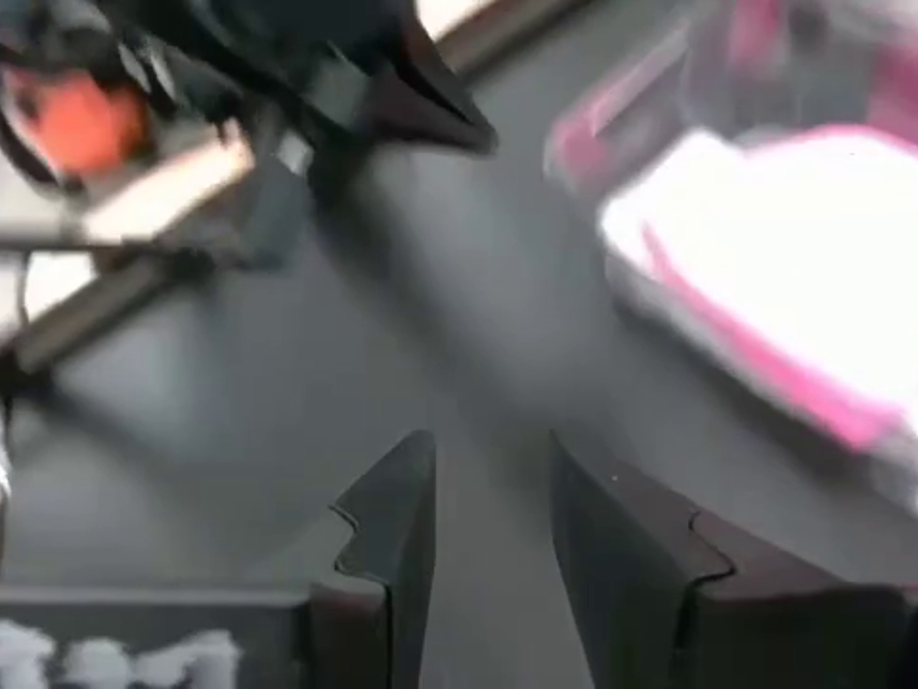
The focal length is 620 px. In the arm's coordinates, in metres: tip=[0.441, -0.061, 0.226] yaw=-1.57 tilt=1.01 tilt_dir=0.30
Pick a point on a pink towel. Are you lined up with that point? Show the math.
Pink towel: pixel (850, 268)
Going straight down, the gripper lands at: (668, 637)
Offset right in the picture ≈ 0.115 m
Offset up in the picture ≈ 0.142 m
Picture right, in the arm's axes = (cos(yaw), sin(yaw)) = (cos(-1.57), sin(-1.57)) = (0.001, -1.000)
Picture up, in the arm's axes = (-sin(yaw), cos(yaw)) = (1.000, 0.001)
Move = offset right × picture right + offset up × picture up = 0.115 × (0.001, -1.000) + 0.142 × (1.000, 0.001) = (0.142, -0.115) m
Goal = tip + move = (0.441, -0.061) + (0.142, -0.115) = (0.583, -0.176) m
Length of the move = √(0.142² + (-0.115)²) = 0.183 m
Lined up (within 0.02 m)? 0.183 ≥ 0.02, so no
